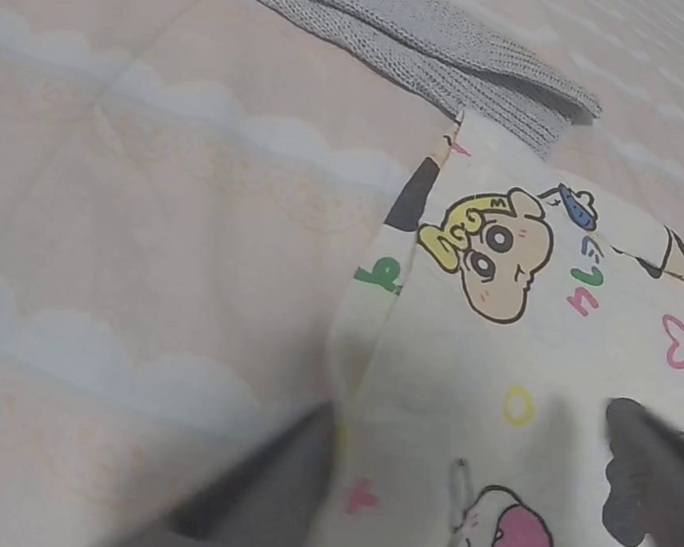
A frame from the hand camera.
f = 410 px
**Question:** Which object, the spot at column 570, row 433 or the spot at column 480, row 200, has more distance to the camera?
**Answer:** the spot at column 480, row 200

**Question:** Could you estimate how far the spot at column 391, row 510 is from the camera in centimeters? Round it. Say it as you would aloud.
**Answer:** nine centimetres

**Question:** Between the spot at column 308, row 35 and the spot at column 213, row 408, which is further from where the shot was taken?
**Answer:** the spot at column 308, row 35

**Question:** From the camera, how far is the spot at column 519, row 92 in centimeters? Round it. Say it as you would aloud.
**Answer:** sixteen centimetres

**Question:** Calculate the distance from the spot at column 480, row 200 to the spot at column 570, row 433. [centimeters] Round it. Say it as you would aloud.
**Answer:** eight centimetres

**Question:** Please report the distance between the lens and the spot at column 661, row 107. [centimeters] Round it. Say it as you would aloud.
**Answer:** twenty-one centimetres

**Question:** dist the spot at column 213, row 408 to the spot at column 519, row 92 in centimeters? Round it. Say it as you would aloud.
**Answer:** seventeen centimetres

